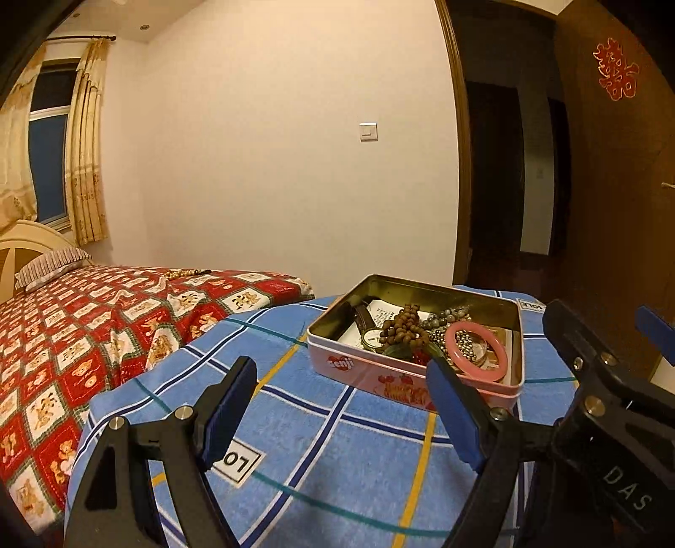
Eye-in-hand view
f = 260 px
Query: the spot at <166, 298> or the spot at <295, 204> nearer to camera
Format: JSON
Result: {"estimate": "spot at <166, 298>"}
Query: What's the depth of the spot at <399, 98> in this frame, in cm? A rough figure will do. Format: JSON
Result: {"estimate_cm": 99}
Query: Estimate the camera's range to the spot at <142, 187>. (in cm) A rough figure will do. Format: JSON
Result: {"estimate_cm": 161}
